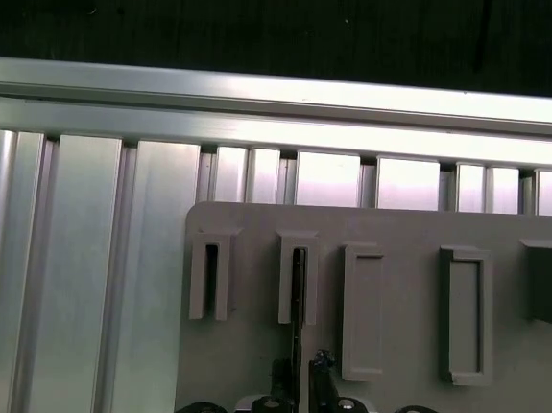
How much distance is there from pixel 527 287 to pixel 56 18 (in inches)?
47.10

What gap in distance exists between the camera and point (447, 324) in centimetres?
17.1

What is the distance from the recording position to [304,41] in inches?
39.19

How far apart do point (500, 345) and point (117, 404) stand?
18.2 centimetres

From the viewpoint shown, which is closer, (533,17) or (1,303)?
(1,303)

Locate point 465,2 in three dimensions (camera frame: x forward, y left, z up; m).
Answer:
(1.023, -0.510, 0.552)

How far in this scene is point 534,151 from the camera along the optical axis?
19.1 centimetres

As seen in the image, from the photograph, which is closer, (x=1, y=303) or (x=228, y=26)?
(x=1, y=303)

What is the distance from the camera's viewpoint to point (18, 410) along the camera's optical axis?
17.7 cm

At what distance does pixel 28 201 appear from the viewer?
181 millimetres

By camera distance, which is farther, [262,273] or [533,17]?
[533,17]

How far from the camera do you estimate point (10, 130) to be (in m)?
0.183

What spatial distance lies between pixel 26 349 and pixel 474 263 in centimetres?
21.2

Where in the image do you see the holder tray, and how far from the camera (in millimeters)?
(402, 228), 180 millimeters

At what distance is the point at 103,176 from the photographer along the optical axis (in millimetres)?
182

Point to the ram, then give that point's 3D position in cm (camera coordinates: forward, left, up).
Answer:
(298, 280), at (15.6, -0.9, -3.0)

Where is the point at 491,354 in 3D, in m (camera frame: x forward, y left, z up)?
(0.166, -0.093, -0.064)

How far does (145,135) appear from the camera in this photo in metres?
0.184

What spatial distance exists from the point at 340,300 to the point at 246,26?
0.974m
